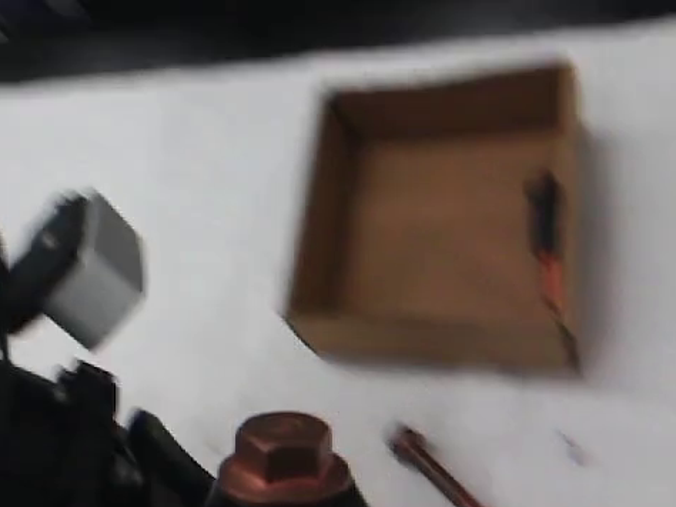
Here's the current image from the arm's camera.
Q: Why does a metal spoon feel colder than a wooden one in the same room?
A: Metal conducts heat away from your hand faster than wood does.
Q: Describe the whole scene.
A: A blurry view shows an open brown box on a white surface, with a slim black and orange object along its right side. Copper-coloured pieces, including one with a hexagonal head, are near the bottom edge. Dark gripper parts and a grey block-like piece are at the left.
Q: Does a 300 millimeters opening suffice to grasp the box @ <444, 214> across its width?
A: Yep
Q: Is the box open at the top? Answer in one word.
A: Yes
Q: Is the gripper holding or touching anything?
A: Unclear, perhaps the hex-headed copper piece
